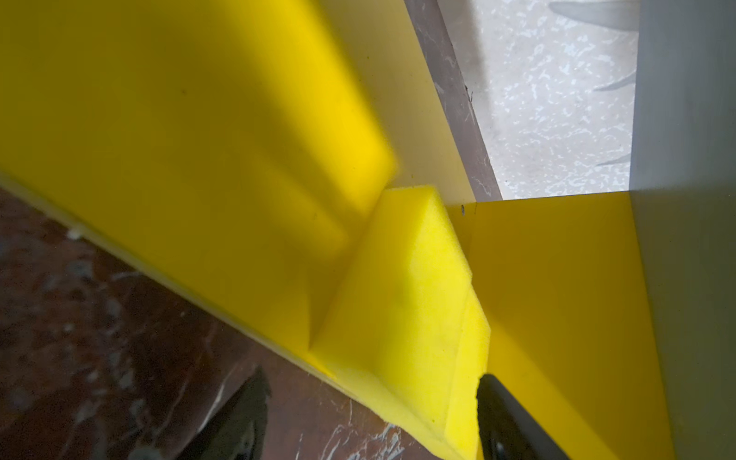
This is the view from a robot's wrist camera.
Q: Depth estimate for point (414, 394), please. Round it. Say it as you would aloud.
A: five inches
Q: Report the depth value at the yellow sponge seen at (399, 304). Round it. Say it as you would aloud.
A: five inches
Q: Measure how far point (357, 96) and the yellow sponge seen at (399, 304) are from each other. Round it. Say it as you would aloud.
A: four inches
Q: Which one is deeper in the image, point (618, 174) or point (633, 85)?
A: point (618, 174)
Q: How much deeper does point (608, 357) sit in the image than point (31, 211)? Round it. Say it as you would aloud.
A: five inches
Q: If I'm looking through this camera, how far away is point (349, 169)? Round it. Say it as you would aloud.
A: six inches
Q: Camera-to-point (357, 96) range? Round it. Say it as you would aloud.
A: six inches
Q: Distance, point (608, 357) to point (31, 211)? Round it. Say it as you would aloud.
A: ten inches
